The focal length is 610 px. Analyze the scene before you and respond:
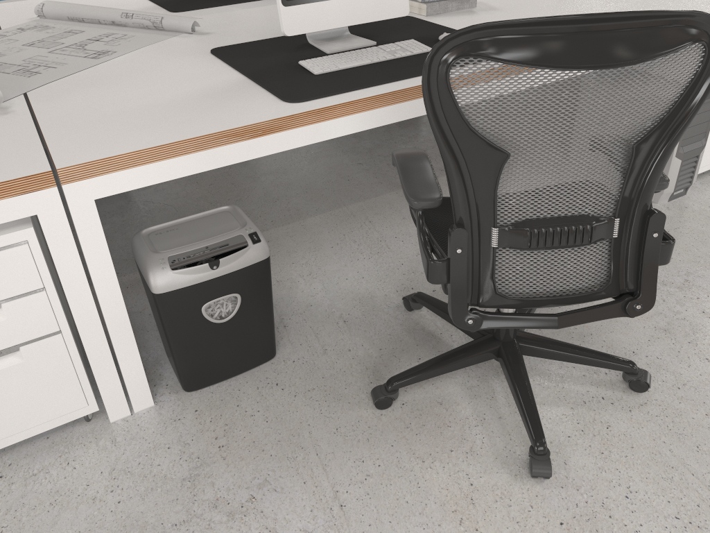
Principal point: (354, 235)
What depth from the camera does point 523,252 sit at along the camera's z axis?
135cm

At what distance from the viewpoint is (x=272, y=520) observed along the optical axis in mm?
1456

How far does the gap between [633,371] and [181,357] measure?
127 centimetres

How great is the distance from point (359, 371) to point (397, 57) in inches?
39.2

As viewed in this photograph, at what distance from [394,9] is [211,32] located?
75 cm

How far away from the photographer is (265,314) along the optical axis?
181 centimetres

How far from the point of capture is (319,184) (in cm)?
295

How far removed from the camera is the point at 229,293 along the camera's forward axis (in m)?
1.70

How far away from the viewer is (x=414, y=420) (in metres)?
1.70

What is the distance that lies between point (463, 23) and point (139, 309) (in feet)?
5.27

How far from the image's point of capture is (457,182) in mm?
1274

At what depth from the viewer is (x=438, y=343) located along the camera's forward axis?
1.96m

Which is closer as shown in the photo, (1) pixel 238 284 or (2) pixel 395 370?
(1) pixel 238 284

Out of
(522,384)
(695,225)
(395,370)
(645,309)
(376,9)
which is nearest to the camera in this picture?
(645,309)

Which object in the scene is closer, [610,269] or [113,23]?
[610,269]

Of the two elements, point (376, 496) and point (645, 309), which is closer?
point (645, 309)

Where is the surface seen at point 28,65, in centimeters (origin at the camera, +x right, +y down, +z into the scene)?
(-110, -57, 208)

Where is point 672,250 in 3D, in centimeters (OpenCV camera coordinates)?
(71, 3, 138)

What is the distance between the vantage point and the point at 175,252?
1.62 metres

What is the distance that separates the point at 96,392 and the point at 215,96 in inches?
37.1

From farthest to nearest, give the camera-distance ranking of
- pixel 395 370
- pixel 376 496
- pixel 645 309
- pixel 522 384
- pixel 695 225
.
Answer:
pixel 695 225
pixel 395 370
pixel 522 384
pixel 376 496
pixel 645 309

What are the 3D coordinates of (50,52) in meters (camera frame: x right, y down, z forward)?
(-1.10, -0.66, 2.22)

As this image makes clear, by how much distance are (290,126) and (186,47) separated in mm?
849
